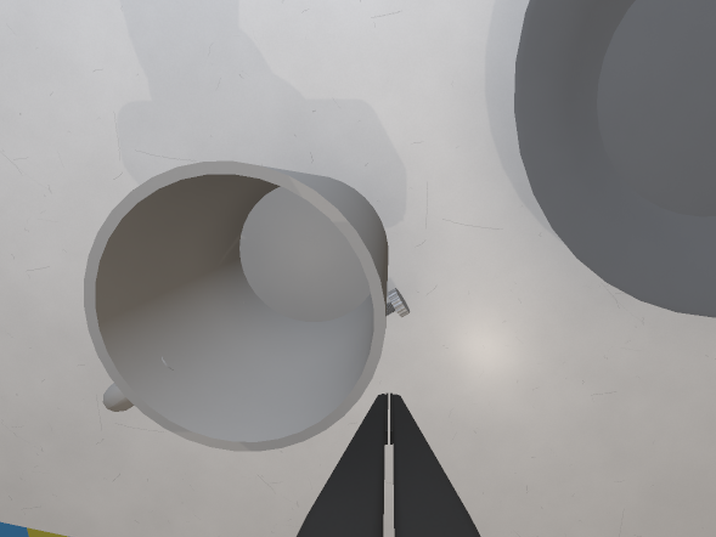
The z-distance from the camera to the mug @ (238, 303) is eighteen centimetres.
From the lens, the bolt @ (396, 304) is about eighteen centimetres away.
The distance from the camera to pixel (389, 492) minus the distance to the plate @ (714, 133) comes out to six centimetres.
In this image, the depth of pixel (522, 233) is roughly eighteen centimetres.
